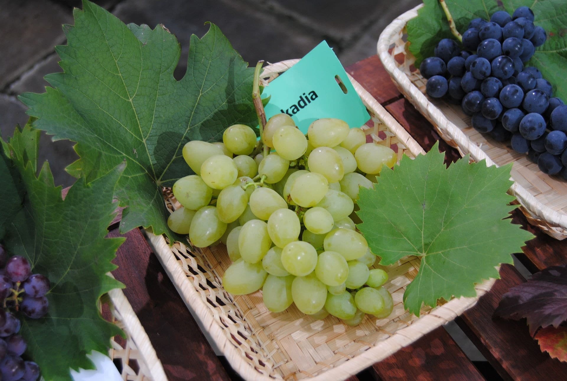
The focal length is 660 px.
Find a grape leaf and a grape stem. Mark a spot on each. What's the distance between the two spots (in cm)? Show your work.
Grape leaf: pixel (441, 224), depth ≈ 38.3 cm
Grape stem: pixel (260, 104), depth ≈ 40.3 cm
Offset in the image plane ≈ 12.8 cm
Depth offset = 40.3 − 38.3 = 2.0 cm
Distance = √(offset in the image plane² + depth offset²) = √(12.8² + 2.0²) = 13.0 cm
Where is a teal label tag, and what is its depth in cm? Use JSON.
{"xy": [316, 91], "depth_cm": 44.8}
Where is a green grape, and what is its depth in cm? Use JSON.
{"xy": [374, 158], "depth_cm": 40.4}
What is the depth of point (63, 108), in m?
0.372
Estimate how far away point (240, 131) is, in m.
0.407
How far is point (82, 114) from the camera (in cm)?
38.4
